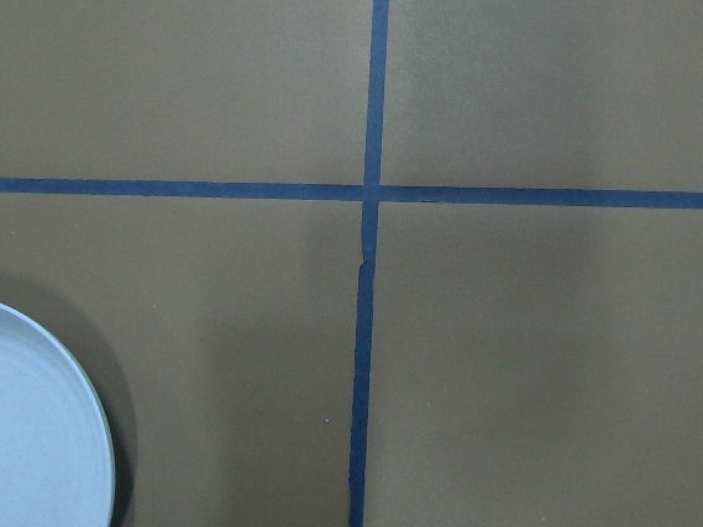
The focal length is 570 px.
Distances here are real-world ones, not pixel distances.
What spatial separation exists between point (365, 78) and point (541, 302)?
0.18m

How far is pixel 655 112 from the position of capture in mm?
342

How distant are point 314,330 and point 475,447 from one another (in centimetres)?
11.9

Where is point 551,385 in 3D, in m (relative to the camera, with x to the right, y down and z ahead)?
(0.118, 0.072, 0.336)

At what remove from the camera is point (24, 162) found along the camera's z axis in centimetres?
38.7

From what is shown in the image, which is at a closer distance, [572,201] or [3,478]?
[572,201]

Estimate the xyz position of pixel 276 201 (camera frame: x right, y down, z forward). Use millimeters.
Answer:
(-48, -39, 365)

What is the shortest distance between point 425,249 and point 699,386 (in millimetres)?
177

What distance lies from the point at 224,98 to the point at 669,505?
36.6cm

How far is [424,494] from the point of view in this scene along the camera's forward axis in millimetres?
339

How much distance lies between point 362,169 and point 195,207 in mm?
111

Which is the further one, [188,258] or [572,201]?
[188,258]

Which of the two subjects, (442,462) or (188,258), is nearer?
(442,462)

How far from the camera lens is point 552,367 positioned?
337mm

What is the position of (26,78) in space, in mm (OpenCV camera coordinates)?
(-222, -126, 392)

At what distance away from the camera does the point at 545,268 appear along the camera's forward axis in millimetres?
342

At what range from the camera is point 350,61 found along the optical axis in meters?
0.37

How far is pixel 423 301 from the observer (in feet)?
1.15

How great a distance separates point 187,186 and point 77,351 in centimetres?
12.8

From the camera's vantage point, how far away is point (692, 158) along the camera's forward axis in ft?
1.11

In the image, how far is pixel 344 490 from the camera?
0.34 m
